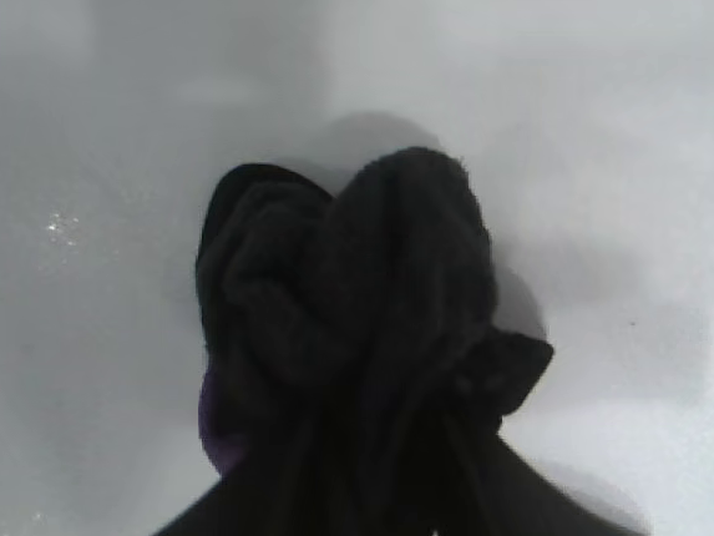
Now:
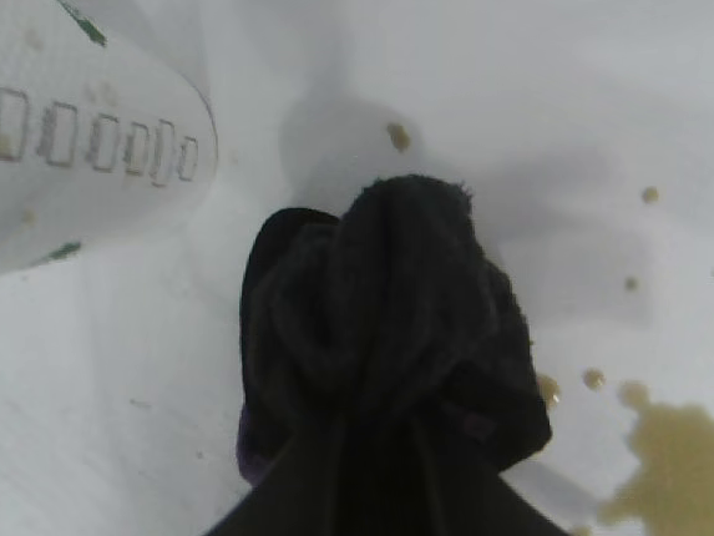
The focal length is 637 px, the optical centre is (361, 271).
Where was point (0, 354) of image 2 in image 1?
out of view
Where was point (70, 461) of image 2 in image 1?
out of view
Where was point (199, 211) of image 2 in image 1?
out of view
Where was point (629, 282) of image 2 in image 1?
out of view
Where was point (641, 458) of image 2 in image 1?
out of view
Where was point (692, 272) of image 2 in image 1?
out of view
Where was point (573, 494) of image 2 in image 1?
out of view
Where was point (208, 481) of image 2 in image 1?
out of view
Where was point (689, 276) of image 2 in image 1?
out of view
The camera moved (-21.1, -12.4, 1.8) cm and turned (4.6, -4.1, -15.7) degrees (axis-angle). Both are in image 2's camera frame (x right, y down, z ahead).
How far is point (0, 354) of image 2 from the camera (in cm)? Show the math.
Same point in image 1: out of view, so can't triangulate
Depth: about 22.7 cm
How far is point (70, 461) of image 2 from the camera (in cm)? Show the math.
Same point in image 1: out of view, so can't triangulate
Depth: about 22.0 cm
